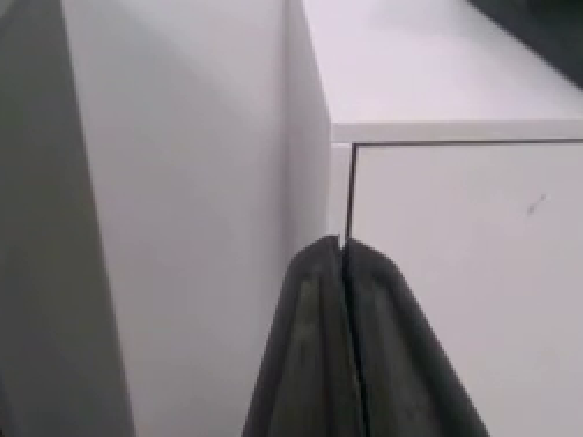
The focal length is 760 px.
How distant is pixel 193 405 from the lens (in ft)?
2.71

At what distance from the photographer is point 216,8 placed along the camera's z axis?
59.1cm

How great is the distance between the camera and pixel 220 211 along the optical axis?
2.249 feet

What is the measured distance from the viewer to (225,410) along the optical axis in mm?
831

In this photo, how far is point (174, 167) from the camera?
0.66 m

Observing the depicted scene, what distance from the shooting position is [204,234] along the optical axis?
0.70 metres

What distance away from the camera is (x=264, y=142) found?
0.65m

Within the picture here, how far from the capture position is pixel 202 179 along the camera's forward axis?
2.191ft

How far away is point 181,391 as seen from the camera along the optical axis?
81.3cm
